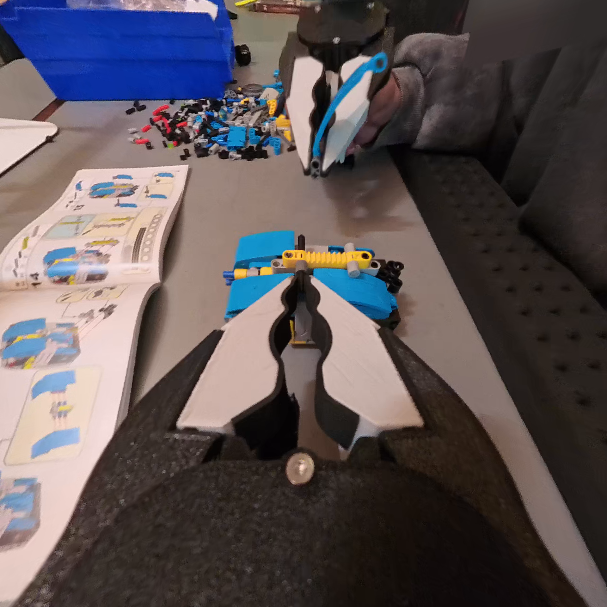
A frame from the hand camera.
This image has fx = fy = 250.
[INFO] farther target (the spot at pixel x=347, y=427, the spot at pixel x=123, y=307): The spot at pixel x=123, y=307
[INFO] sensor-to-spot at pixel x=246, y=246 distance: 0.18 m
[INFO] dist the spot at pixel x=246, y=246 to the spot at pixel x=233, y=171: 0.20 m
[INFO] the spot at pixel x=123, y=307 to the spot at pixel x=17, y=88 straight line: 0.57 m
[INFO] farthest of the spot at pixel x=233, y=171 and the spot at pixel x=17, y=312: The spot at pixel x=233, y=171
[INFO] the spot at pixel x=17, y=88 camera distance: 0.44 m
